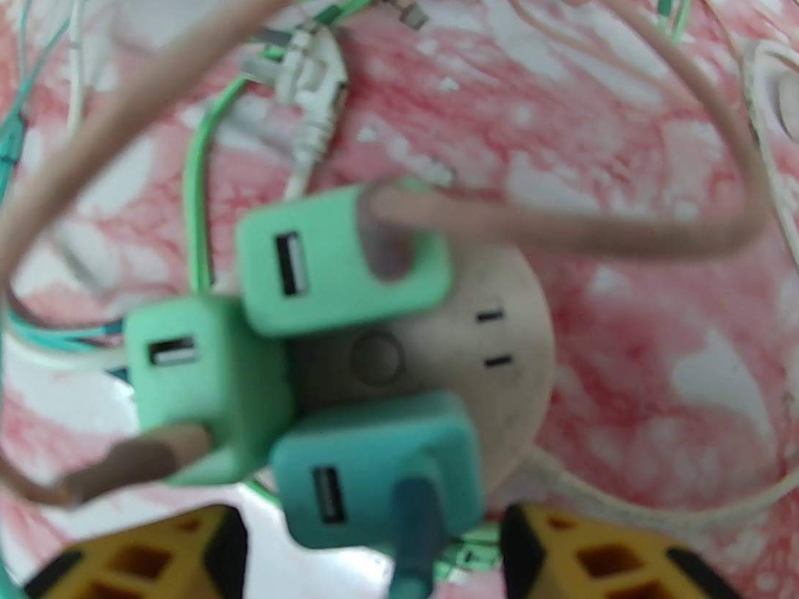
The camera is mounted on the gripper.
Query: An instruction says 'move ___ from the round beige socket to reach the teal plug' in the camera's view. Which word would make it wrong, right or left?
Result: right
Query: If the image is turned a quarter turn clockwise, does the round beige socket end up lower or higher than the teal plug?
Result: lower
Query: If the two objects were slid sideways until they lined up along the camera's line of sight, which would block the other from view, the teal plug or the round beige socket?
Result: the teal plug
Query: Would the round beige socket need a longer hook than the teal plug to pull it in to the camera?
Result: yes
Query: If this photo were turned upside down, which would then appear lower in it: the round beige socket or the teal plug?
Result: the round beige socket
